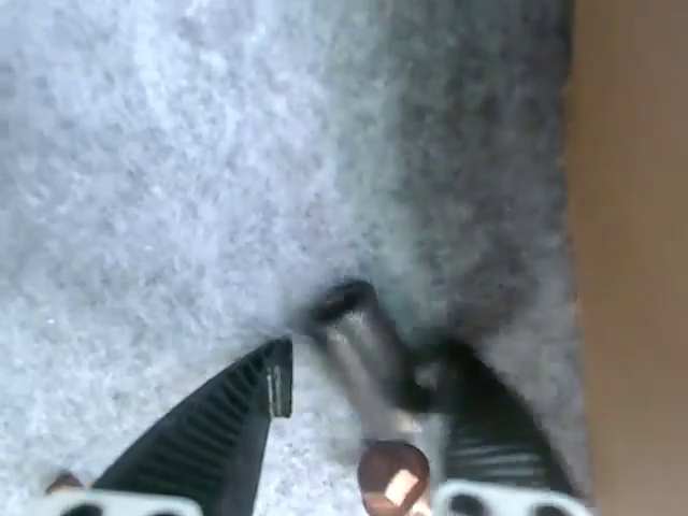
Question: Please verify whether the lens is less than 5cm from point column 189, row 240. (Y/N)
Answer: N

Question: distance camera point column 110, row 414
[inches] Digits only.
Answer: 5.1

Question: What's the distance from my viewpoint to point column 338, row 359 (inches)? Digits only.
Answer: 4.8

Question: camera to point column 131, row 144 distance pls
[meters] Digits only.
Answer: 0.105

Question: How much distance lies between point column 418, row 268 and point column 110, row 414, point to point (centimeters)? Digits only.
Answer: 8.9

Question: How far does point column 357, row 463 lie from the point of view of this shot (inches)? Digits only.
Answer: 5.5

